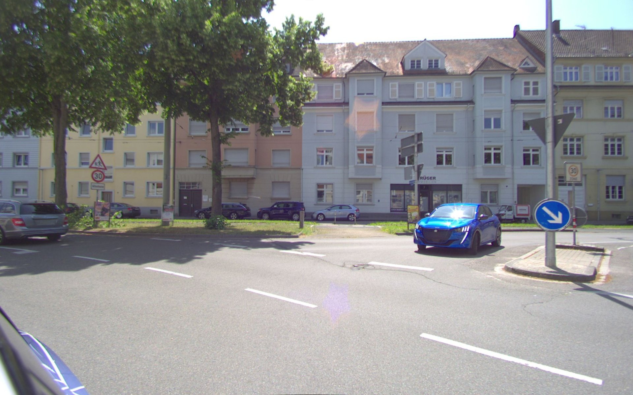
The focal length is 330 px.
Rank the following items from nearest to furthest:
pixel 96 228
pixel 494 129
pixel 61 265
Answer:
pixel 61 265
pixel 96 228
pixel 494 129

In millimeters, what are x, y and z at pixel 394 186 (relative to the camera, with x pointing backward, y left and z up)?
(-31486, -7937, 916)

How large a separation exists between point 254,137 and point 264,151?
1.69m

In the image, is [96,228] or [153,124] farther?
[153,124]

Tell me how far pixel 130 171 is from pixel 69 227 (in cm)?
2521

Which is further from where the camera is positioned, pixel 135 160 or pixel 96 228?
pixel 135 160

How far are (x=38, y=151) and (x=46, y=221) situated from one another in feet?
104

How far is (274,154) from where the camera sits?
32.4 meters

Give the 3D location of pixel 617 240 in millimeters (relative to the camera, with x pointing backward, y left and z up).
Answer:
(-12061, -11223, -1585)

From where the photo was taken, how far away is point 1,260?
7.83 m

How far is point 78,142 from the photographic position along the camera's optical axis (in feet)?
111

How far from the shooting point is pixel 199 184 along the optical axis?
38.6m

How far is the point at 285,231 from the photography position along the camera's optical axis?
13491mm

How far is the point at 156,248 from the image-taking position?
31.8ft

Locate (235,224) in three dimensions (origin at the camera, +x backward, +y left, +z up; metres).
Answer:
(-18.10, 4.21, -1.52)

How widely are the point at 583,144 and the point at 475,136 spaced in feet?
32.6

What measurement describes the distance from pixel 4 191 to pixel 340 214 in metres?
35.3

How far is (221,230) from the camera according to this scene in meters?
13.6

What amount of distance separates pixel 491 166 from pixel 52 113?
3278 cm

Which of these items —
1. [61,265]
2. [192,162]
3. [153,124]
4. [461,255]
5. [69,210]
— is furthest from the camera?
[153,124]

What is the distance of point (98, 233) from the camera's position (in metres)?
13.9

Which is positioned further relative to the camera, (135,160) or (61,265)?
(135,160)

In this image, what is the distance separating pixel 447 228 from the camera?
29.5 feet
